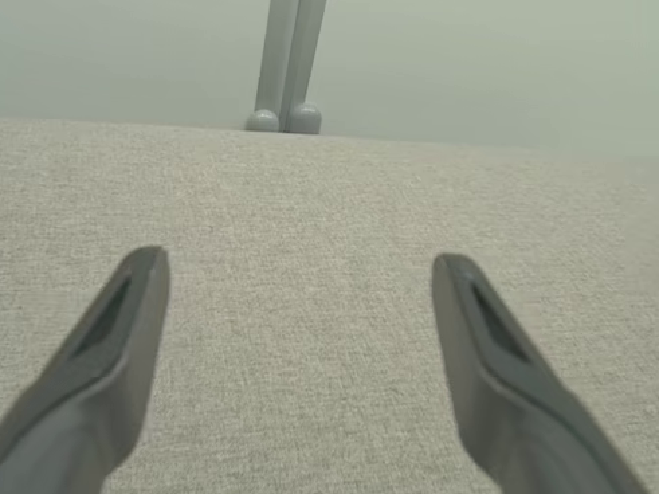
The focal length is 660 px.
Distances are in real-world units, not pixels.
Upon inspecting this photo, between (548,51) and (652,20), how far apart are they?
0.14 metres

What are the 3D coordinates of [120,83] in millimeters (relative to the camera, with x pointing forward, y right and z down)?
(668, -218, -171)

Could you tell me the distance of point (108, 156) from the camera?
35.5cm

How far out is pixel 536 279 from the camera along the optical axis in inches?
13.16

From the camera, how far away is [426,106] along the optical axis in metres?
0.82

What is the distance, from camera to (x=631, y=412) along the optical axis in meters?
0.27

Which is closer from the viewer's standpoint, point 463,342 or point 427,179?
point 463,342

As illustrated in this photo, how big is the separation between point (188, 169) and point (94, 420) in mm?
298

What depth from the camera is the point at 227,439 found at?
0.22 metres

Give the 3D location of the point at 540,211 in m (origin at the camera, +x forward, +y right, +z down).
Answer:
(0.406, 0.126, -0.022)

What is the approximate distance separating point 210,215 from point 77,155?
0.09 m

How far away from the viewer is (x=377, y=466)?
22.3 cm

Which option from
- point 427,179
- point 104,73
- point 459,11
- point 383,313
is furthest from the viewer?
point 459,11

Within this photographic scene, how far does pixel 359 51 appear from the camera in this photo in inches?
29.51

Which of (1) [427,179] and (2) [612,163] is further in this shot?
(2) [612,163]

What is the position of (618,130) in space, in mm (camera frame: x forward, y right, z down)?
(944, 402, -164)

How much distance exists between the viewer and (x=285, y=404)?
234 mm

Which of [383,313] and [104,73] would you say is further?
[104,73]

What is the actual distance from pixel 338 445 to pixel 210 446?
4.4cm

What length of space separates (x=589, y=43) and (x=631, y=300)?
0.60 m

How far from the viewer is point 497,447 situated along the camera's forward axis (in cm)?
8.0

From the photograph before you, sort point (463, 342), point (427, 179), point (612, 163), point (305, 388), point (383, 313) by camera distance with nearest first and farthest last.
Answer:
point (463, 342) → point (305, 388) → point (383, 313) → point (427, 179) → point (612, 163)
